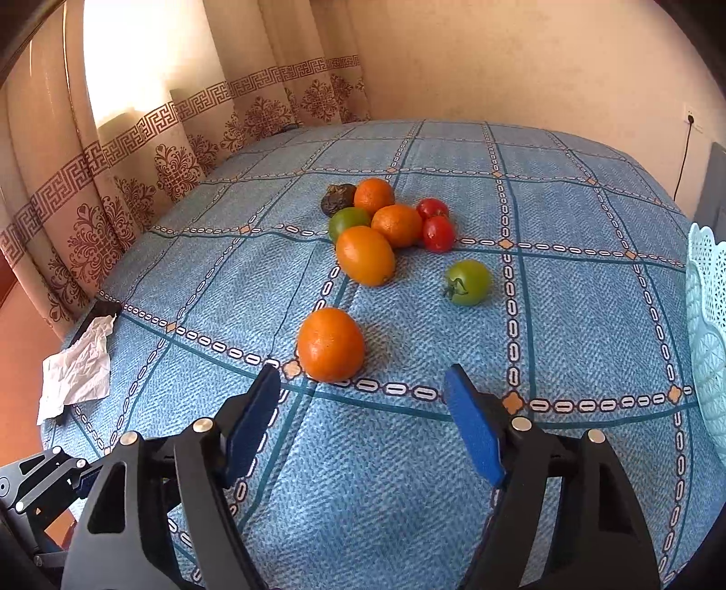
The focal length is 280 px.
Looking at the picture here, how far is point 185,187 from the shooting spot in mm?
425

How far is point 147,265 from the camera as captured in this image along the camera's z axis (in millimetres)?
282

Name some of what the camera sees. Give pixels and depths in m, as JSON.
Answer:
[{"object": "lone orange", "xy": [331, 344], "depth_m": 0.137}]

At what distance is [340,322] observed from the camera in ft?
0.473

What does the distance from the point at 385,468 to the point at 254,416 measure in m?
0.070

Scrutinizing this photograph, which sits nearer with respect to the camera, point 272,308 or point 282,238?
point 272,308

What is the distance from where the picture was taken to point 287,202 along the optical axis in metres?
0.298

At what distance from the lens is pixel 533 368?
0.132m

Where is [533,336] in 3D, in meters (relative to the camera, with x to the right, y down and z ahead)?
(0.105, 0.023, 0.144)

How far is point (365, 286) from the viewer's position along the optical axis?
197 millimetres

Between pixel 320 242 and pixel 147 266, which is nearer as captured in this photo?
pixel 320 242

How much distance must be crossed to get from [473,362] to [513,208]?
163 mm

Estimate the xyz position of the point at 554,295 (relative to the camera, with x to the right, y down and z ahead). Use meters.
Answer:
(0.133, -0.002, 0.158)

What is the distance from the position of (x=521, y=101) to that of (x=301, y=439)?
121.5 cm

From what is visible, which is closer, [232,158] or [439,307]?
[439,307]

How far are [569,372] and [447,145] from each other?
1.097 feet

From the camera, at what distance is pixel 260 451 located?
0.425 feet

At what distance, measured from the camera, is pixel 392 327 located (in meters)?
0.171
